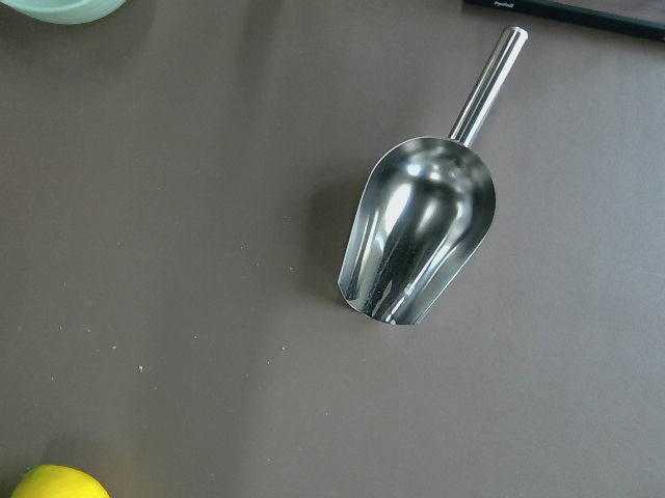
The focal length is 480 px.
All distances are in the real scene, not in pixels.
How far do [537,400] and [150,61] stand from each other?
16.53 inches

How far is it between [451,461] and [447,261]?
0.158 metres

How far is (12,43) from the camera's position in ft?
1.307

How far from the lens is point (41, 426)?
0.375 metres

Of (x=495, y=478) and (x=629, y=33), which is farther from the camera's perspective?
(x=629, y=33)

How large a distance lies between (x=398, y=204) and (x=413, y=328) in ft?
0.328

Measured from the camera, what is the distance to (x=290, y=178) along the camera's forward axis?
394 millimetres

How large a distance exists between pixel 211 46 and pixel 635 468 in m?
0.485

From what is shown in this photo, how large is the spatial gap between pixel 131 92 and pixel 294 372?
0.872 ft

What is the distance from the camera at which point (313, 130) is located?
397 millimetres

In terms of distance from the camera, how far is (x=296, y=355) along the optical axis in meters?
0.382

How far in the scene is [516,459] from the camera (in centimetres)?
37.8

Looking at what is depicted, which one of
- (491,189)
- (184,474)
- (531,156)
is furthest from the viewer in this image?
(531,156)

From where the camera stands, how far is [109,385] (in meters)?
0.378

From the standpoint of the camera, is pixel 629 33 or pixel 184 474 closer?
pixel 184 474

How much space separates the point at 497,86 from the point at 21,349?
417mm

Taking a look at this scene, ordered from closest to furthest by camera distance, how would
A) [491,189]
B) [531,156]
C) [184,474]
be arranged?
[491,189] < [184,474] < [531,156]

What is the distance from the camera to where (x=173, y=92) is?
39.7cm

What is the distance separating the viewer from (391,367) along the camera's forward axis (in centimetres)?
38.3

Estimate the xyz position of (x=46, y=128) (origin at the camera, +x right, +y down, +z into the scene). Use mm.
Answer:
(-236, -98, 393)

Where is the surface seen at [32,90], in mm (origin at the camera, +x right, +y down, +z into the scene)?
(-249, -130, 396)

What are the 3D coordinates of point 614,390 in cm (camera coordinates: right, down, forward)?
(22.5, 11.5, 38.4)
